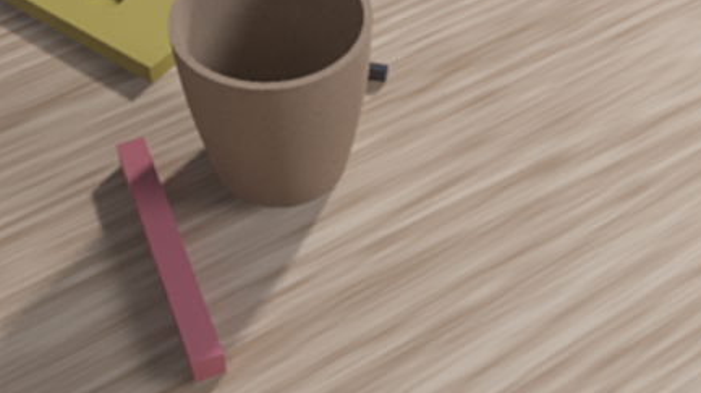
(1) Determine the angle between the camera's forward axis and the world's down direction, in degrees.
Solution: 39°
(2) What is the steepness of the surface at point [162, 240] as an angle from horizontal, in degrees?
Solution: 0°
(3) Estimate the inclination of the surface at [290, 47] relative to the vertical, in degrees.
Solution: 8°
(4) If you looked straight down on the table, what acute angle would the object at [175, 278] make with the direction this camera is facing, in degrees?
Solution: 21°
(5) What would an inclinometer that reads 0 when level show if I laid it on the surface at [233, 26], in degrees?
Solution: 84°
